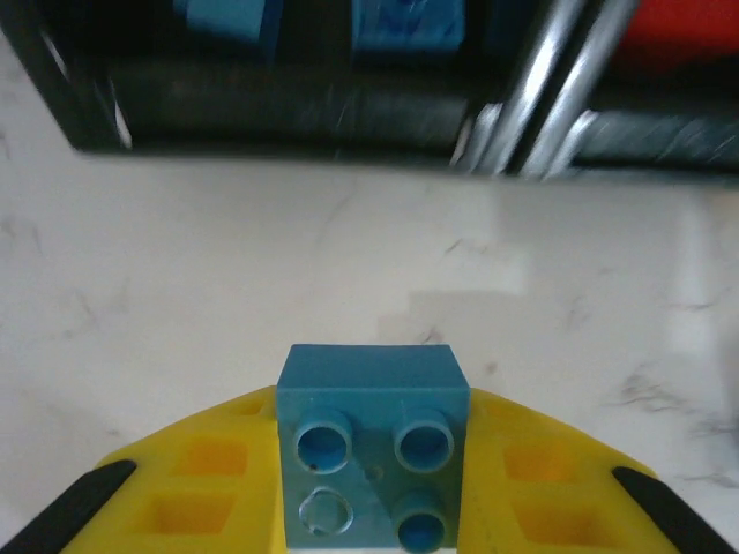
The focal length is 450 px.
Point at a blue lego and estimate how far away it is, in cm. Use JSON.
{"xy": [373, 416], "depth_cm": 7.3}
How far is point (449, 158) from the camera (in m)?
0.128
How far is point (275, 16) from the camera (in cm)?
13.0
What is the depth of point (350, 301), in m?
0.162
